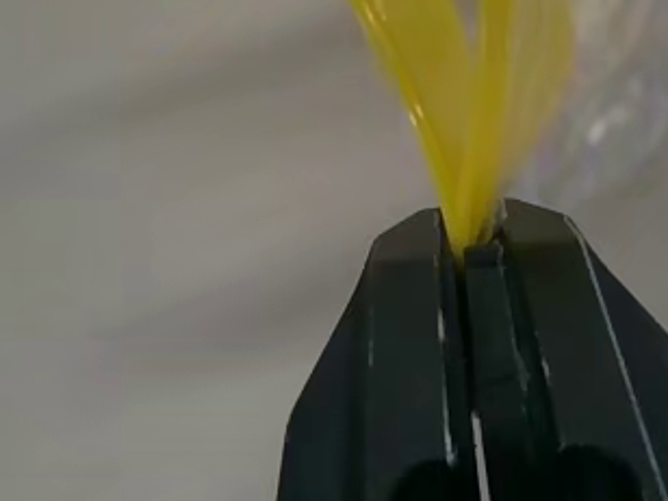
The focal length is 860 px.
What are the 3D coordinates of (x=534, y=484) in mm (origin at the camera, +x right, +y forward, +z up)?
(15, 66, -18)

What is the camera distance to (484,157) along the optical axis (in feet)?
0.282

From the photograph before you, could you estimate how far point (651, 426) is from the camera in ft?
0.207

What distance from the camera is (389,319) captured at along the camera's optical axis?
74 mm

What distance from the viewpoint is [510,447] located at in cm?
6.8

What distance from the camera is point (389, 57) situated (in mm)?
87

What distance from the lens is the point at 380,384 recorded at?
68mm

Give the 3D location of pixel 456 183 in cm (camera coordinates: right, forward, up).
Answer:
(1.3, 8.6, 0.7)

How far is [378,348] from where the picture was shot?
0.072 metres

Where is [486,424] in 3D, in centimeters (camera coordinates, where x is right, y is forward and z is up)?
(1.2, 6.9, -1.4)

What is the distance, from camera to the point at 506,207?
0.279ft

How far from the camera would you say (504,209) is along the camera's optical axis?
0.278 feet
